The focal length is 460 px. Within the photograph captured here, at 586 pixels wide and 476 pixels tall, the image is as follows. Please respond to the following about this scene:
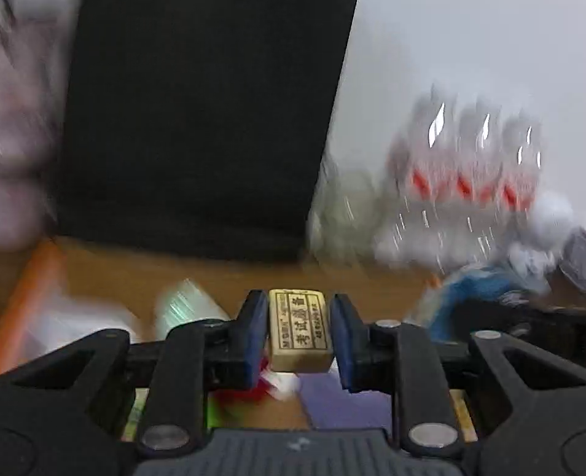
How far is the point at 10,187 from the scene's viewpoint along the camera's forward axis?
0.402 metres

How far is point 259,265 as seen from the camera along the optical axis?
1.465ft

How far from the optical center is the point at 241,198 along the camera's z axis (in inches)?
16.53

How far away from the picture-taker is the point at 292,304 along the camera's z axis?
134 millimetres

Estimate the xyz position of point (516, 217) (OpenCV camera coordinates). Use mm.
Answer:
(284, -21, 534)

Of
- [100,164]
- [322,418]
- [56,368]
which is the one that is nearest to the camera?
[56,368]

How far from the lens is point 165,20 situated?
34.7cm

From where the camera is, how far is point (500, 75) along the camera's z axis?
499 mm

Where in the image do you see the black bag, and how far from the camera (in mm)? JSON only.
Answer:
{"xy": [205, 97], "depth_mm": 378}

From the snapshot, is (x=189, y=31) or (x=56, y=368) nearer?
(x=56, y=368)

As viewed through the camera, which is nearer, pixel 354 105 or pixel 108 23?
pixel 108 23

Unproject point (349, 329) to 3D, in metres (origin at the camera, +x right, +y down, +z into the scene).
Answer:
(0.014, 0.022, 0.110)

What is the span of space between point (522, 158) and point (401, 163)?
0.162 metres

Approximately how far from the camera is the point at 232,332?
0.106 meters

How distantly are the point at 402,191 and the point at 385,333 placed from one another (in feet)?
1.373

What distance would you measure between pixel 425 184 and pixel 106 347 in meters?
0.454

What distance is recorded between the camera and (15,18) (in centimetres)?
31.8

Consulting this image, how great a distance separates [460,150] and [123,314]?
0.400 meters
